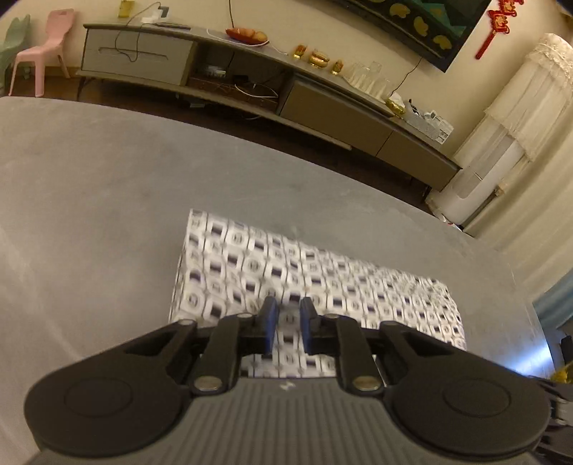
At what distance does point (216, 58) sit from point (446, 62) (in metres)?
1.338

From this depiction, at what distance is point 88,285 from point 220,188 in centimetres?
17.0

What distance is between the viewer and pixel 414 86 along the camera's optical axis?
1.339m

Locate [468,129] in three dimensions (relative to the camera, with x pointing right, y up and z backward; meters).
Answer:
(1.338, 0.834, -1.506)

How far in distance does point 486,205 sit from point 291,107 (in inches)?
59.42

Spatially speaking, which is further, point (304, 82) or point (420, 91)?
point (420, 91)

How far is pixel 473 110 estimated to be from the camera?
1.385 meters

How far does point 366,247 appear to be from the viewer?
1.042ft

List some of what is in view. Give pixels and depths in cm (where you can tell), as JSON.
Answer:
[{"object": "grey tabletop", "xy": [90, 200], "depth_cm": 19.4}, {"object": "small pink plastic chair", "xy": [43, 54]}, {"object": "long low grey cabinet", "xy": [251, 89], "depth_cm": 117.4}]

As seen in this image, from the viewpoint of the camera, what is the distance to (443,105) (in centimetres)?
140.3

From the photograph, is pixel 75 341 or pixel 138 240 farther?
pixel 138 240

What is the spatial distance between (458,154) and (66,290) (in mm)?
1989

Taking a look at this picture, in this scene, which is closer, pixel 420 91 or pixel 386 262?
pixel 386 262

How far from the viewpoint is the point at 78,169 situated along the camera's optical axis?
0.680 feet

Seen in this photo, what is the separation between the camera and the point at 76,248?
16.4cm

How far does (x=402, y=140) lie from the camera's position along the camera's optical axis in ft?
4.164

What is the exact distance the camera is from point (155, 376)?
58 millimetres

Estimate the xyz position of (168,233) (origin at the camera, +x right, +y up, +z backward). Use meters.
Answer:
(-0.106, 0.007, -0.215)
